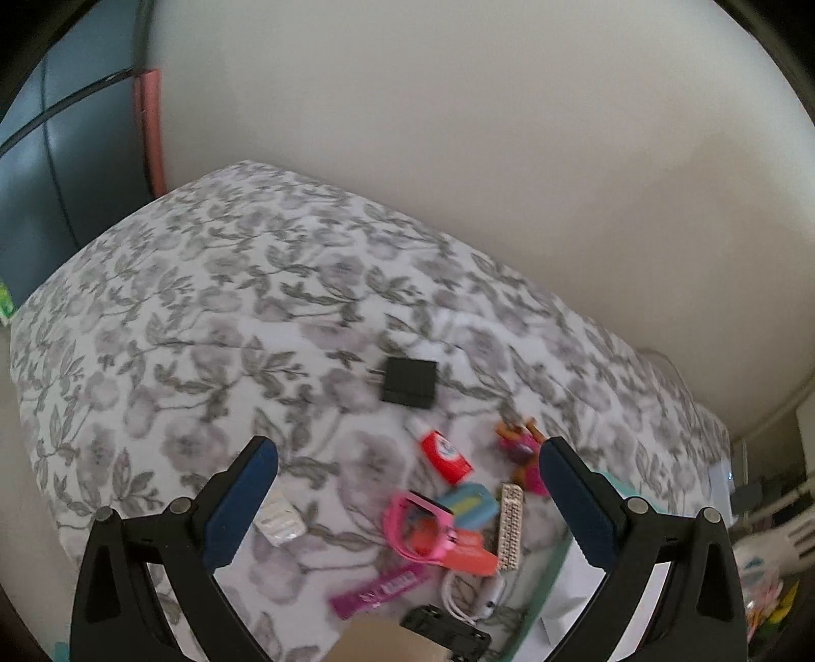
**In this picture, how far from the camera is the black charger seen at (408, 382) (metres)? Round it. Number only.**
0.29

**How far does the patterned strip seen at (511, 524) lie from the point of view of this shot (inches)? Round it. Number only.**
9

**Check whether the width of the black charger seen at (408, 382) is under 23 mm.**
no

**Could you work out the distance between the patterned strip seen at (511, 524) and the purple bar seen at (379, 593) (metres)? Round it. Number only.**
0.13

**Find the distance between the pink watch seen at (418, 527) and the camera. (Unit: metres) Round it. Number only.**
0.22

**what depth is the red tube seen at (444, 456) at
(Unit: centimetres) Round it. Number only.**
26

